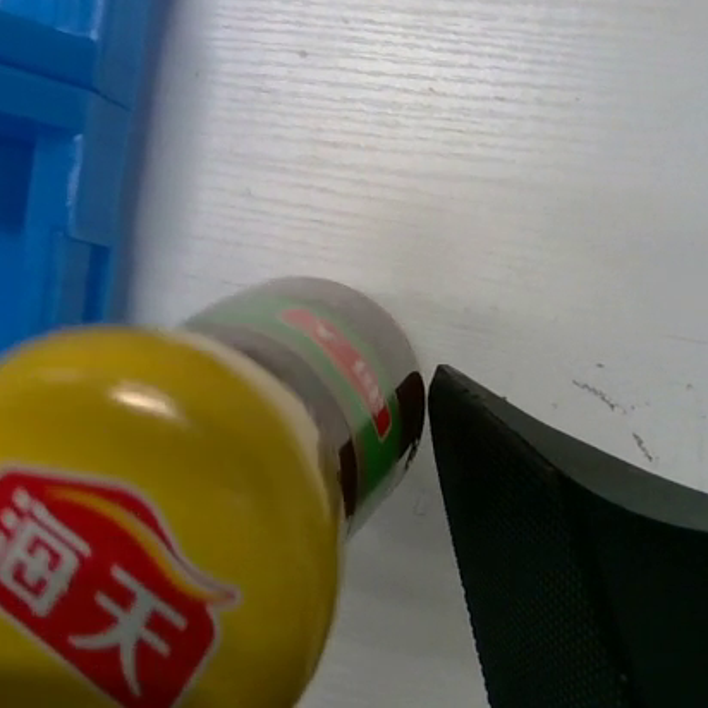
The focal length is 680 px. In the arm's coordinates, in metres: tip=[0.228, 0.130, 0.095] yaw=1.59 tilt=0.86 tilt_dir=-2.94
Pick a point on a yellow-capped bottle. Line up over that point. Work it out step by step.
Yellow-capped bottle: at (133, 502)
Where the gripper would land: (240, 380)
Offset right in the image ≈ 0.009 m (measured in the arm's xy plane; from this camera angle, the point appears left of the landing spot)
Offset up in the image ≈ 0.000 m
Image right, in the arm's axes = (cos(yaw), sin(yaw)) = (cos(1.59), sin(1.59)) = (-0.019, 1.000)
Image up, in the arm's axes = (-sin(yaw), cos(yaw)) = (-1.000, -0.019)
Move = offset right · image right + offset up · image up = 0.009 · (-0.019, 1.000) + 0.000 · (-1.000, -0.019) = (0.000, 0.009) m
Target = tip + move = (0.228, 0.130) + (0.000, 0.009) = (0.228, 0.139) m
Distance to move = √(0.000² + 0.009²) = 0.009 m
Lined up to begin with (within 0.02 m)? 0.009 < 0.02, so yes
